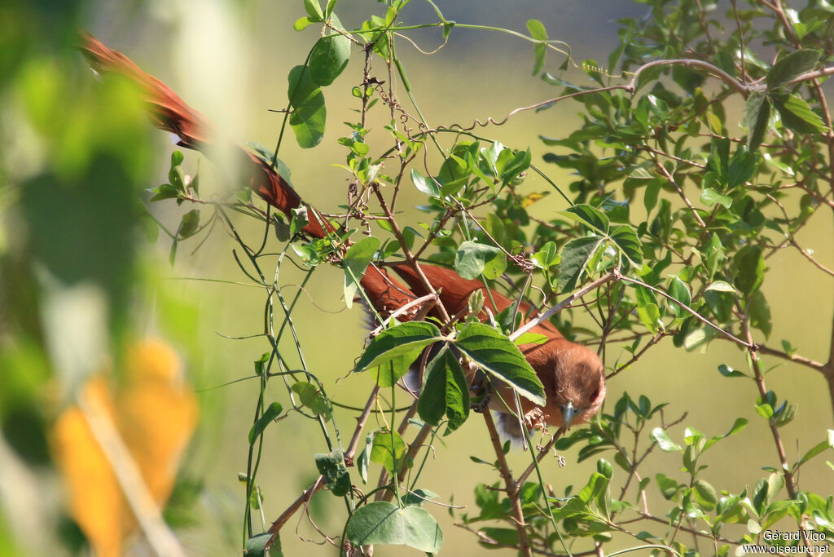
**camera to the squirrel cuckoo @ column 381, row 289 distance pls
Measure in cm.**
Approx. 58.1 centimetres

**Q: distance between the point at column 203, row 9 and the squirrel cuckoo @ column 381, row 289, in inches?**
Approx. 14.1 inches

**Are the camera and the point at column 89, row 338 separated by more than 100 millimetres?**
Yes

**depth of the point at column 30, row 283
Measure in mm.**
Approx. 229 millimetres

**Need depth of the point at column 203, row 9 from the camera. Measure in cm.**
Approx. 23.1 centimetres

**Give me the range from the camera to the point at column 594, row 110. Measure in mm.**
Approx. 665 millimetres

